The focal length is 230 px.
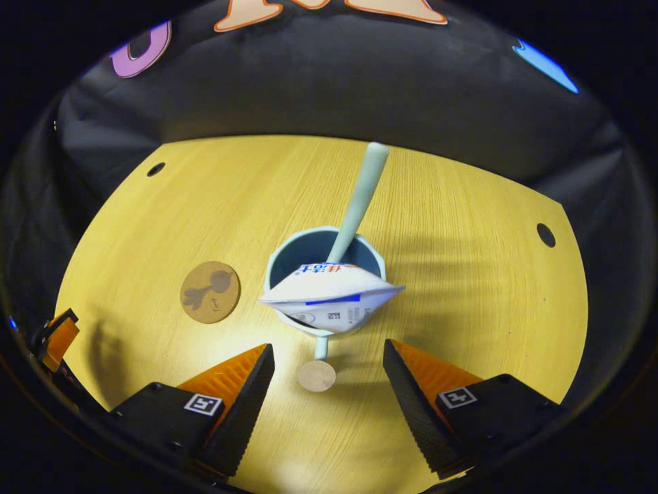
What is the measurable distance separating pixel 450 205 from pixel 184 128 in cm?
60.3

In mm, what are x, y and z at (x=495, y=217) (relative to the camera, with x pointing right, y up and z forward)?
(261, 55, 272)

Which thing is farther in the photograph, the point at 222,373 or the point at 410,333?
the point at 410,333

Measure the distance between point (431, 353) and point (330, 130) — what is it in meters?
0.424

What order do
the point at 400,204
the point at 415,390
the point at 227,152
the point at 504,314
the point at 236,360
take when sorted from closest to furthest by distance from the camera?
the point at 415,390 → the point at 236,360 → the point at 504,314 → the point at 400,204 → the point at 227,152

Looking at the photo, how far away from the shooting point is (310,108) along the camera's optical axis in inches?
12.77

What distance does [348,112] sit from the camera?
320 mm

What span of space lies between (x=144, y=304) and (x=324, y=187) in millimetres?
322

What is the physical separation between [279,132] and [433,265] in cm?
39.4

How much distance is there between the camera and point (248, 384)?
8.5cm

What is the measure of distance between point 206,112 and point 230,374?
0.523 metres

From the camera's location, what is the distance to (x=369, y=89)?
267mm

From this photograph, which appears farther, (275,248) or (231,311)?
(275,248)

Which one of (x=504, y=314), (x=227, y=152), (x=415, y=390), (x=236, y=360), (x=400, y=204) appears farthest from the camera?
(x=227, y=152)

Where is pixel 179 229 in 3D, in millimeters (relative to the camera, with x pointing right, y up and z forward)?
(-224, 32, 278)

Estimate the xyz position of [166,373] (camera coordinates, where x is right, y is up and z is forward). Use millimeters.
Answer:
(-198, -172, 169)

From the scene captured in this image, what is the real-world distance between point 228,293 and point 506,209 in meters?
0.436

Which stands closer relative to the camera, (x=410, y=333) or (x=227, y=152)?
(x=410, y=333)

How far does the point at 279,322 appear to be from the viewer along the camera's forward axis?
211 mm

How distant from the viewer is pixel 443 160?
344 millimetres

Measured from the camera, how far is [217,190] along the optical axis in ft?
1.040

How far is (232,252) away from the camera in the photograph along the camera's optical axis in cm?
25.6

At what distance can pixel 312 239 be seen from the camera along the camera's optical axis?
6.38 inches
